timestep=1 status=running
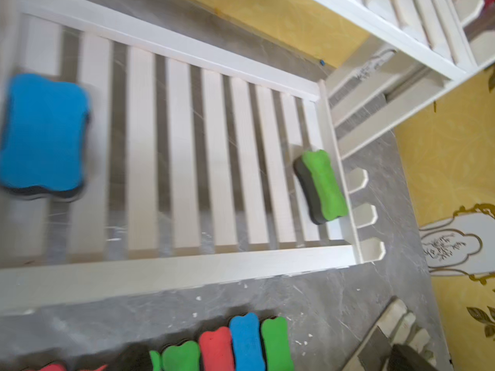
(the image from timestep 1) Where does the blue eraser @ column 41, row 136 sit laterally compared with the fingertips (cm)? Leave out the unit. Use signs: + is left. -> +13
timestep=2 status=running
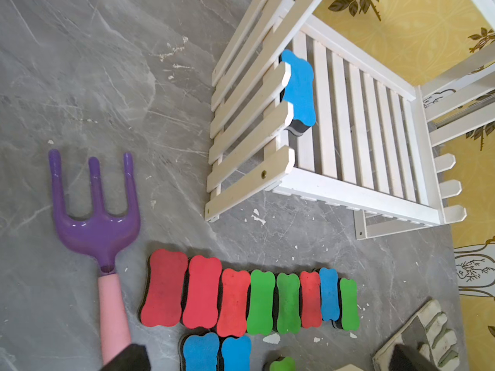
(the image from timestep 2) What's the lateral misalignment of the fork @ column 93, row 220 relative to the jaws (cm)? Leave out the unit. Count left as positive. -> +17
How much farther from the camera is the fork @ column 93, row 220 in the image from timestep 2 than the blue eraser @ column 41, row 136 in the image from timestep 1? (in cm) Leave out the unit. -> 10
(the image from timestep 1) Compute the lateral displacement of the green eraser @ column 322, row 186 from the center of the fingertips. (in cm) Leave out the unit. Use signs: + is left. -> -6
